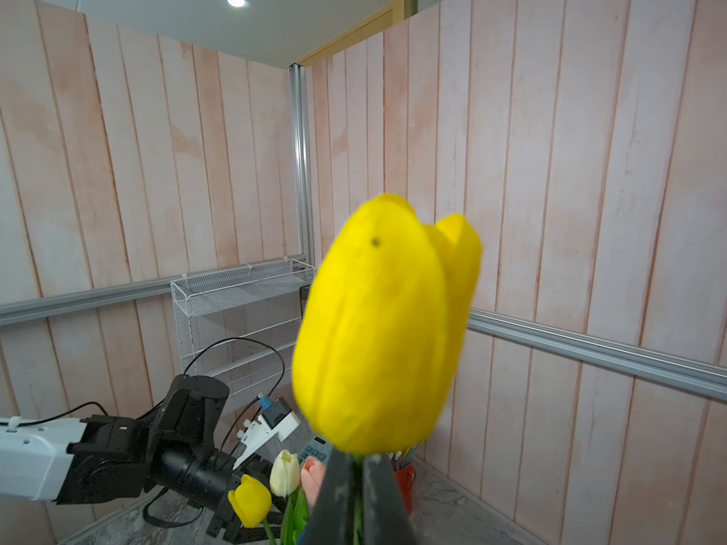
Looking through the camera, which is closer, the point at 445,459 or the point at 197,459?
the point at 197,459

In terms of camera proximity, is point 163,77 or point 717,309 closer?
point 717,309

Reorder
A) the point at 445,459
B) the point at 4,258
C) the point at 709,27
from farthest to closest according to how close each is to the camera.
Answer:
1. the point at 445,459
2. the point at 4,258
3. the point at 709,27

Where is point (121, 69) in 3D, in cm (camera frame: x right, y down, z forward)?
(-50.3, -39.5, 62.2)

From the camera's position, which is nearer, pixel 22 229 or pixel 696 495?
pixel 696 495

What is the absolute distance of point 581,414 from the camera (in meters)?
0.519

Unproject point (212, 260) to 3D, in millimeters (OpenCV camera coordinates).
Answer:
(-397, -31, 798)

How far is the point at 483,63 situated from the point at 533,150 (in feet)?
0.569

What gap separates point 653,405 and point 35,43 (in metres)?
1.166

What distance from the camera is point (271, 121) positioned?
33.60 inches

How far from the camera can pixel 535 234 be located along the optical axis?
1.726 feet

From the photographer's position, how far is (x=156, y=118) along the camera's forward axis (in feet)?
2.204

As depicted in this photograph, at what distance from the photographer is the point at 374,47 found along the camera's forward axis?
27.19 inches

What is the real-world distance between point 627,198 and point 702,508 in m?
0.410

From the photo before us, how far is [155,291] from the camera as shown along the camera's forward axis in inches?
26.83

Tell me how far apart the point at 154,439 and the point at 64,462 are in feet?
0.258

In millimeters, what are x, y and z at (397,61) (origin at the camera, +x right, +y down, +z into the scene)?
(73, -426, 654)

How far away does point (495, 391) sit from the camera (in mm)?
627

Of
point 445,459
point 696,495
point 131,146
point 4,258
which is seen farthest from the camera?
point 445,459

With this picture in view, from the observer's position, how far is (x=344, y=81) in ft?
2.521

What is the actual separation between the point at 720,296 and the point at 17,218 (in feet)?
3.604

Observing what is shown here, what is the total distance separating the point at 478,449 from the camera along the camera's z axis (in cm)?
67.0

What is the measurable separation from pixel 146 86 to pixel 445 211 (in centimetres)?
69.3
